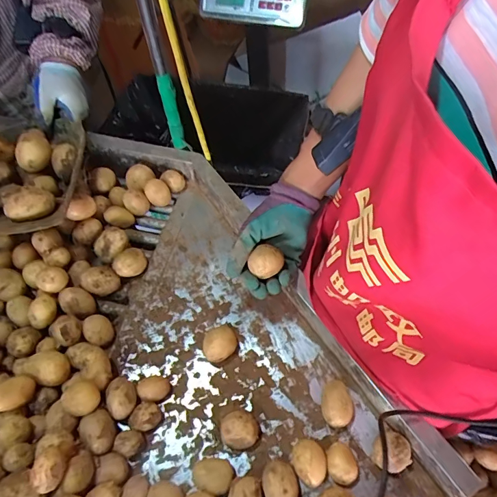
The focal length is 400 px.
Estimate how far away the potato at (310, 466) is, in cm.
45.2
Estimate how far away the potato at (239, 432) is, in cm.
47.4
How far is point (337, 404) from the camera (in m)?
0.47
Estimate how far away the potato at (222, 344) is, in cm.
52.4
